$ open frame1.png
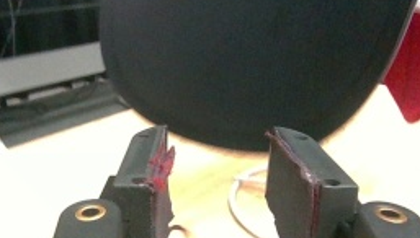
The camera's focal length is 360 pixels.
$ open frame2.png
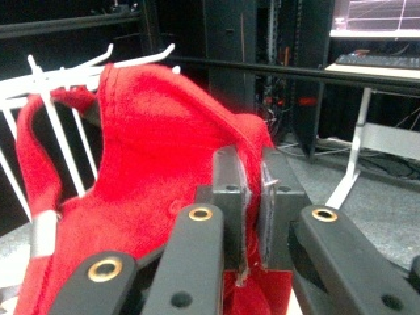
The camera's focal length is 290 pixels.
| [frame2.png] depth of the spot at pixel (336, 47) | 1.44 meters |
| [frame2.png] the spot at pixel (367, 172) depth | 1.80 meters |
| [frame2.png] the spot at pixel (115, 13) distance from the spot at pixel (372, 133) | 1.42 meters |
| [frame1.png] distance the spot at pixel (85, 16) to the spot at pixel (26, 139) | 0.80 meters |
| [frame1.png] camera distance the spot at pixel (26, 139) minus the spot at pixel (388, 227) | 1.58 meters |
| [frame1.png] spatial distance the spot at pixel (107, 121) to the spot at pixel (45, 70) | 1.31 meters |
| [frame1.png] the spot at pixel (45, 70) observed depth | 1.64 meters |
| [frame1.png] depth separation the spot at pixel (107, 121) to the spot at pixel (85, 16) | 1.51 meters |
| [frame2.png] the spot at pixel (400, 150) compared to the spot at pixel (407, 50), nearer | the spot at pixel (407, 50) |
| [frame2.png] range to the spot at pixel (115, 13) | 1.24 meters |
